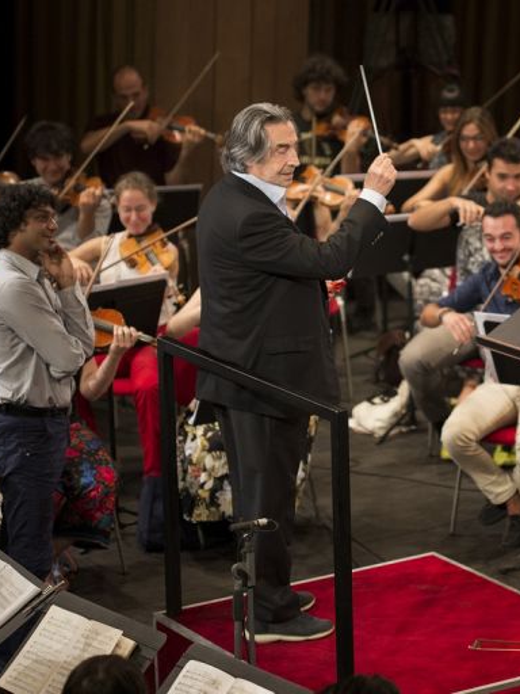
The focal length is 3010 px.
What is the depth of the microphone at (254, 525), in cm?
640.6
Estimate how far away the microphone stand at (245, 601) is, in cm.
640.2
